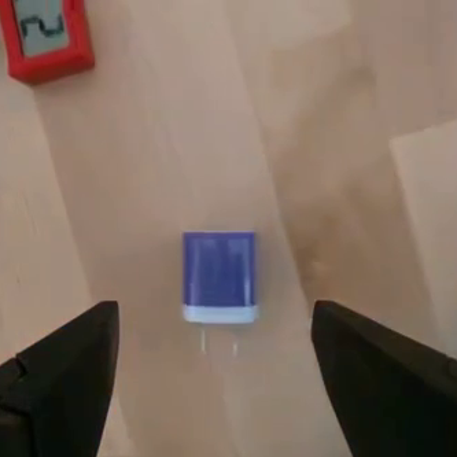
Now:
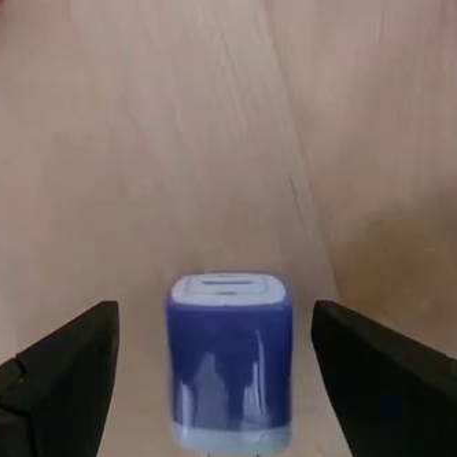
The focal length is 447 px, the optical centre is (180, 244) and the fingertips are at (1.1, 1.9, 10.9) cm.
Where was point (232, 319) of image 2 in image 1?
[220, 236]
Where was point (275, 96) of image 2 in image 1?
[250, 123]
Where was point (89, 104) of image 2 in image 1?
[142, 129]
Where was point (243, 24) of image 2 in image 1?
[233, 83]
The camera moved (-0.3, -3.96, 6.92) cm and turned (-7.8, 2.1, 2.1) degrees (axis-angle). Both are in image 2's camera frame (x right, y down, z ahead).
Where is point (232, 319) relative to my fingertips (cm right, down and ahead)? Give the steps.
In image 1: (220, 236)
Lens distortion: small
With the camera's turn undone = (220, 236) rotated by (7.8, -2.1, -2.1) degrees = (202, 174)
Shift in y = 174 - 319 = -145 px
Pixels from centre = 174 - 244 = -70 px
Depth = (focal length · move down - pixels from centre · move ahead) / shift = (447 · (-3.96) - (-70) · 6.92) / (-145) = (-1770.12 - (-484.4)) / (-145) = -1285.72 / (-145) = 8.9 cm
Right of the camera = (x - centre x) · depth / focal length = (232 - 180) · 8.9 / 447 = 1.0 cm
Down from the camera = (y - centre y) · depth / focal length = (319 - 244) · 8.9 / 447 = 1.5 cm
From the fingertips = (right, down, depth) - fingertips = (1.0, 1.5, 8.9) - (1.1, 1.9, 10.9) = (-0.1, -0.4, -2.0) cm
Between the fingers? maybe
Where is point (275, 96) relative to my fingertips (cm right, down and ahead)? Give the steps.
In image 1: (250, 123)
Lens distortion: small
With the camera's turn undone = (250, 123) rotated by (7.8, -2.1, -2.1) degrees = (230, 53)
Shift in x = 230 - 275 = -45 px
Pixels from centre = 230 - 180 = 50 px
Depth = (focal length · move right - pixels from centre · move ahead) / shift = (447 · (-0.3) - 50 · 6.92) / (-45) = (-134.1 - 346) / (-45) = -480.1 / (-45) = 10.7 cm
Right of the camera = (x - centre x) · depth / focal length = (275 - 180) · 10.7 / 447 = 2.3 cm
Down from the camera = (y - centre y) · depth / focal length = (96 - 244) · 10.7 / 447 = -3.5 cm
From the fingertips = (right, down, depth) - fingertips = (2.3, -3.5, 10.7) - (1.1, 1.9, 10.9) = (1.2, -5.4, -0.2) cm
Between the fingers? no
